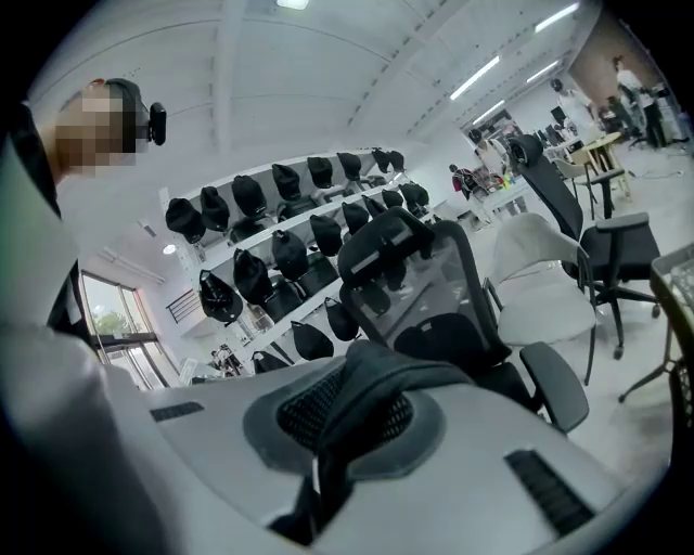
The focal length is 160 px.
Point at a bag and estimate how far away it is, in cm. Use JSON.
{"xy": [311, 344], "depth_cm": 64.5}
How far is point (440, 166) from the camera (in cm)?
387.0
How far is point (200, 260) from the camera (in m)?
0.97
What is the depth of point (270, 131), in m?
1.43
